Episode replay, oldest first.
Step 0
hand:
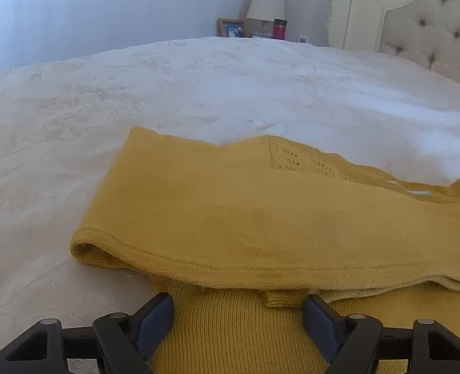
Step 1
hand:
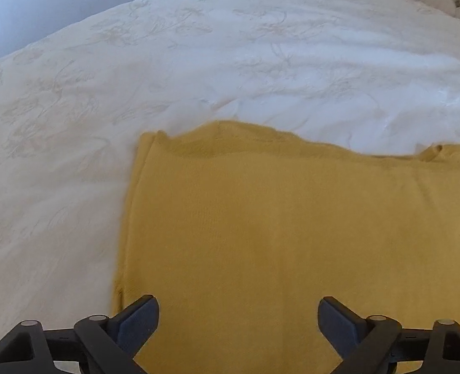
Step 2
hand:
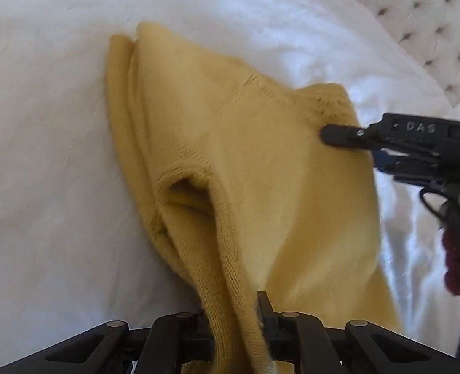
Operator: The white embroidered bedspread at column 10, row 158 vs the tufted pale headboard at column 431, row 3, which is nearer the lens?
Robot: the white embroidered bedspread
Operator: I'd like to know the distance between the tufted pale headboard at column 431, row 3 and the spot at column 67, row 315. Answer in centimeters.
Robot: roughly 151.9 cm
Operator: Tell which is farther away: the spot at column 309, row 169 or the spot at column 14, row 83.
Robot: the spot at column 309, row 169
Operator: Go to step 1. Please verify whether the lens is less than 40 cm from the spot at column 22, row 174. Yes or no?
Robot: yes
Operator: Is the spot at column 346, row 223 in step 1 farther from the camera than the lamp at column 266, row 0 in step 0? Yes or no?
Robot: no
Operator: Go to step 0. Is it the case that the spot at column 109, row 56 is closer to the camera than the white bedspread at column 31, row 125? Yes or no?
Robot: no
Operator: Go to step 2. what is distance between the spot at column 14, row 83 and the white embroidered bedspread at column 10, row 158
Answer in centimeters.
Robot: roughly 5.0 cm
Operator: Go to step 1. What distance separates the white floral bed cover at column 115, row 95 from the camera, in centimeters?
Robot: roughly 31.2 cm
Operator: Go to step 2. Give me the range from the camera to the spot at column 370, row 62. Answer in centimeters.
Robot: roughly 61.4 cm
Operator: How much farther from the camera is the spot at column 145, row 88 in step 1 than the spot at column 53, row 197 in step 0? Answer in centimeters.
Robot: 14.0 cm
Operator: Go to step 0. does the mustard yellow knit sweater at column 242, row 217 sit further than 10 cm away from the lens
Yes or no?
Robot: yes
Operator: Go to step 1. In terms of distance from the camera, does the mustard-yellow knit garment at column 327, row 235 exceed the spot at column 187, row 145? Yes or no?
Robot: no
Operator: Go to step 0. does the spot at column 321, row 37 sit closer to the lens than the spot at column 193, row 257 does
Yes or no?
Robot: no
